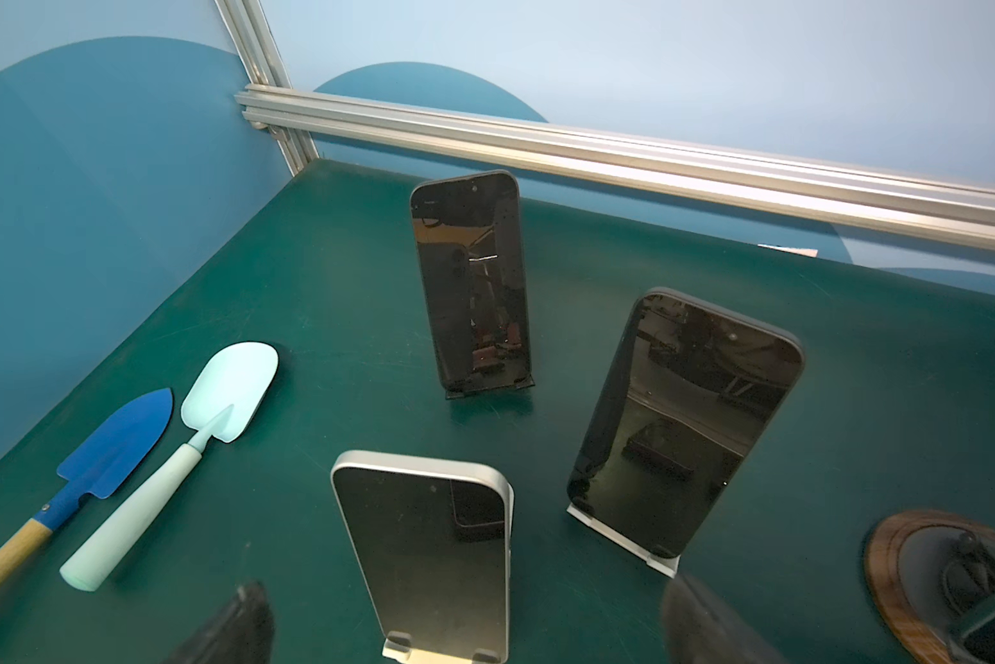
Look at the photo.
Q: gripper axis vs the silver-framed phone at [426, 553]: inside 1.3 inches?
A: no
Q: Lateral offset, tool tip to the round wooden stand at [905, 601]? No need to be exact.
A: 10 inches to the right
Q: Advance the TCP 4.9 inches along its approach direction: would it remain short of the small white phone stand at [443, 661]?
A: no
Q: If the hand keeps moving straight where it points, how far until the fingertips are level with the silver-framed phone at [426, 553]? No need to be exact.
A: 3 inches
Q: To aim at the small white phone stand at [443, 661], where should the TCP go, across and up or down? No need to be exact.
A: 0 inches to the left, 7 inches down
Q: Left or right: which way must the jaws travel to line up with the black stand at [491, 388]?
A: right
Q: What's the approach-axis offset to the round wooden stand at [905, 601] from the fingertips? No need to be exact.
A: 4 inches
Q: What is the depth value of the black stand at [491, 388]? No need to be exact.
A: 13 inches
